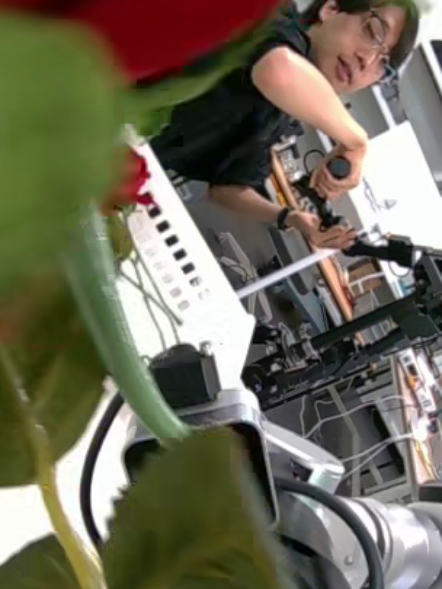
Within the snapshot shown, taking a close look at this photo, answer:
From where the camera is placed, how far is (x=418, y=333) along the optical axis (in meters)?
1.033

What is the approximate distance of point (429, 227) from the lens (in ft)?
9.564

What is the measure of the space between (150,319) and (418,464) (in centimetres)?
234.8

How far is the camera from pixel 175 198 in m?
0.872

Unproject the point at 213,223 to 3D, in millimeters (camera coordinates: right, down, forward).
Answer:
(-50, -474, 3919)

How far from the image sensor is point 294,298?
12.710ft

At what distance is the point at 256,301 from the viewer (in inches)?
139.18

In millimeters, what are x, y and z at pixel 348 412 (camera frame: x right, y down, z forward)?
(1010, 938, 4426)

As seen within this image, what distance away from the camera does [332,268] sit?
3039mm

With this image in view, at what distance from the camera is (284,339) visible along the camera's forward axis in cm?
130.6

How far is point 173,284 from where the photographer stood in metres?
0.918

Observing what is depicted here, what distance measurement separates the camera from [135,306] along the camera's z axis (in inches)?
33.06

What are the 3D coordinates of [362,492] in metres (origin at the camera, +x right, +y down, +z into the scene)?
(1.059, 1.481, 4.104)
